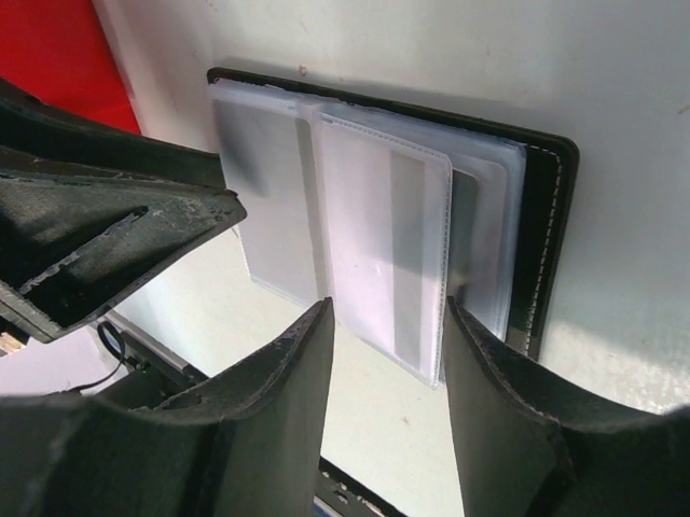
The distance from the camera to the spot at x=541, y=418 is 2.3 in.
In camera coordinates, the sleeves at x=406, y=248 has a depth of 5.9 in.
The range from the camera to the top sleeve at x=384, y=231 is 6.1 in.
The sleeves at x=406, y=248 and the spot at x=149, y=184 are 3.8 in apart.
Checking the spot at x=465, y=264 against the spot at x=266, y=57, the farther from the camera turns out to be the spot at x=266, y=57.
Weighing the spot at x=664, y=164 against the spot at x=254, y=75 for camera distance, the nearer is the spot at x=664, y=164.
